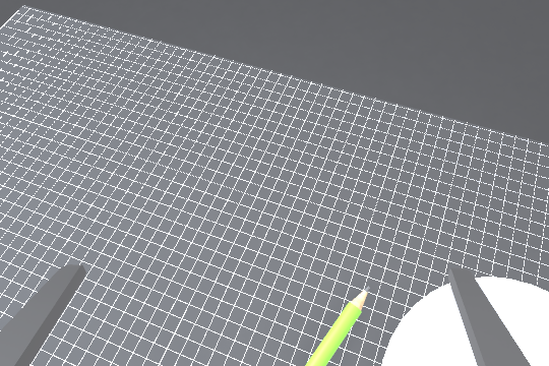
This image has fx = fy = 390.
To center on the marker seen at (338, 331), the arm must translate right.
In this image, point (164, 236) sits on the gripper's left.
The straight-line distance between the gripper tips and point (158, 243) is 35.8 cm.
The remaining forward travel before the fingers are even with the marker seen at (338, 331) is 13.6 cm.
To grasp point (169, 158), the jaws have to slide left.
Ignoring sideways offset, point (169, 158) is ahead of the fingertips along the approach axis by 32.7 cm.
